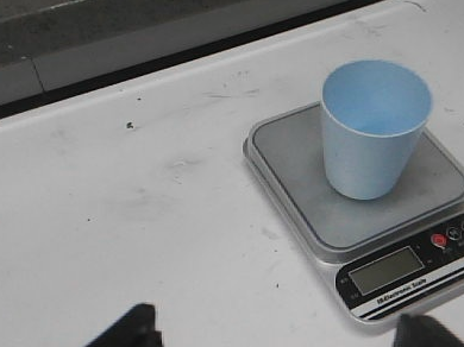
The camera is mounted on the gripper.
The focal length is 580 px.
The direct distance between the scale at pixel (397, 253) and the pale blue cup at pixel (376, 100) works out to 5 in.
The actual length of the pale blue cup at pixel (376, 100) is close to 4 in.
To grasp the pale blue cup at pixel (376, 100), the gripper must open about 3 in.
